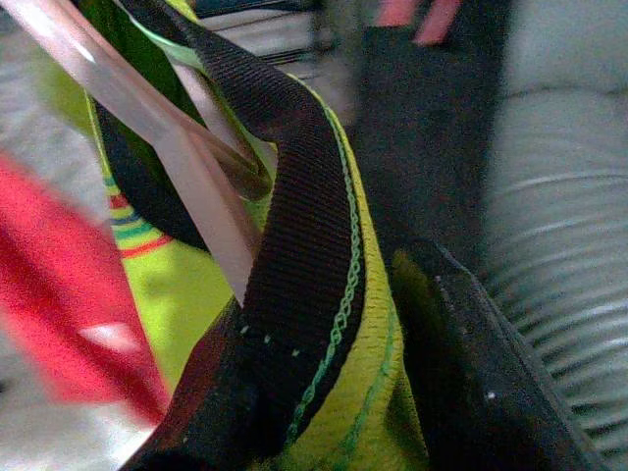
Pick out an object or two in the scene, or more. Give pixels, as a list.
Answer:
- pale pink hanger [187,147]

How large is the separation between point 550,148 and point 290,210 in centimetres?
50.8

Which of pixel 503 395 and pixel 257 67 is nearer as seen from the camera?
pixel 503 395

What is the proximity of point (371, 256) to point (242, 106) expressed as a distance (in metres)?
0.05

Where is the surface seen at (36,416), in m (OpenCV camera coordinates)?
(-0.553, 0.369, 0.801)

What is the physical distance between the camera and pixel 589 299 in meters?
0.36

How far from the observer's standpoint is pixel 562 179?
0.44 m

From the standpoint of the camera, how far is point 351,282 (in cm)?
6.0

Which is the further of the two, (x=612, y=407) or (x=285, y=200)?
(x=612, y=407)

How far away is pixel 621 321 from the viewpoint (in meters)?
0.35

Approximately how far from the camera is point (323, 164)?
7.0 cm

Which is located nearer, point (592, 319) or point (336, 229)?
point (336, 229)

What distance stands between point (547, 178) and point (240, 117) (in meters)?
0.45

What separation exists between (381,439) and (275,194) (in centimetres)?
4.1

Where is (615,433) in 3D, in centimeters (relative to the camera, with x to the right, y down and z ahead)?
(25.2, 16.5, 32.7)

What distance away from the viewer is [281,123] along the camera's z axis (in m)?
0.08

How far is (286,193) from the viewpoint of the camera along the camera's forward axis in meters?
0.07

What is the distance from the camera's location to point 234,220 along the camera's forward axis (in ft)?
0.24
